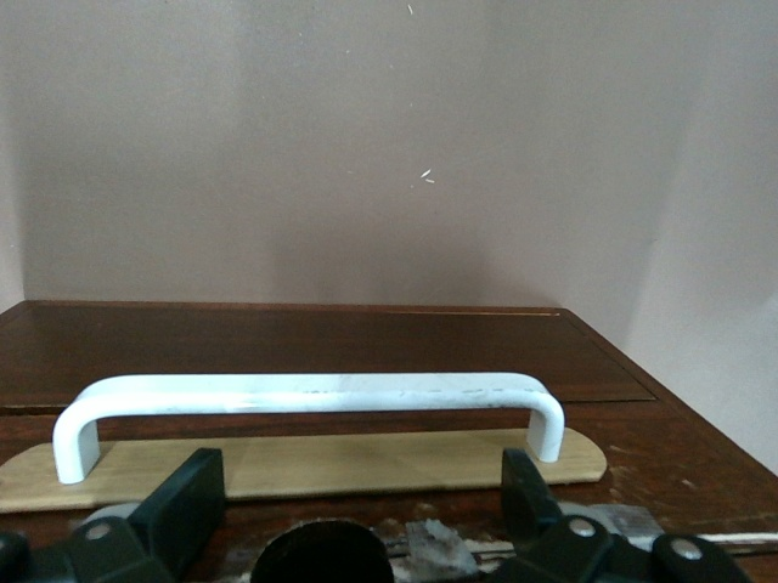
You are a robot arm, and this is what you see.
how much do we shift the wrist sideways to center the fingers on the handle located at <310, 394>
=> 0.015 m to the left.
